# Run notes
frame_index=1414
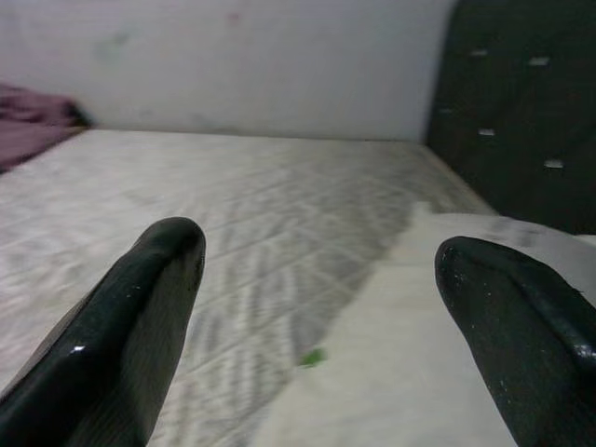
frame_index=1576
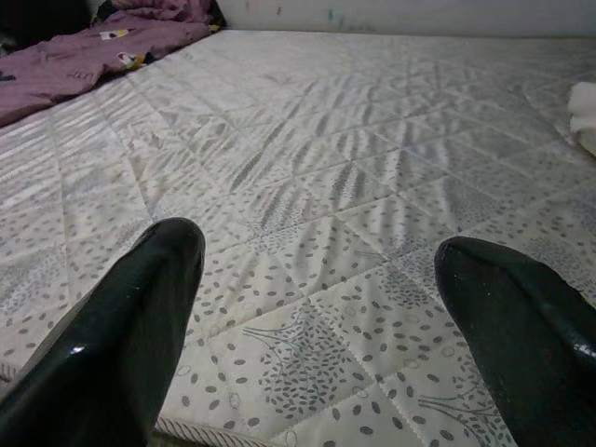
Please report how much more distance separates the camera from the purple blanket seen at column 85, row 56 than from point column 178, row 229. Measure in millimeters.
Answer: 927
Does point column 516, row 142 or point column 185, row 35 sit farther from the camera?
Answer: point column 185, row 35
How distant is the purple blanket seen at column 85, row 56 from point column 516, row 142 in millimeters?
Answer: 1065
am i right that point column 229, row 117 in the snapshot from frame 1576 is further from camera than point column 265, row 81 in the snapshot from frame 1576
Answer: No
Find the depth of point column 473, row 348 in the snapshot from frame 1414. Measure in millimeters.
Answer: 86
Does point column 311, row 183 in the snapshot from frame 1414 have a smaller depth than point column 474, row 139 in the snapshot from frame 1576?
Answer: No
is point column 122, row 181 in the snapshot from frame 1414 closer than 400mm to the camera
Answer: No
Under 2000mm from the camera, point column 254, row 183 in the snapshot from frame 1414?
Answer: Yes
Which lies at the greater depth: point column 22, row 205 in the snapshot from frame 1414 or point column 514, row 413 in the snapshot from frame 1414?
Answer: point column 22, row 205 in the snapshot from frame 1414
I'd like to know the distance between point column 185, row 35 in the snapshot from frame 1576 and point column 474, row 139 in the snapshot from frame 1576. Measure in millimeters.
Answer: 982
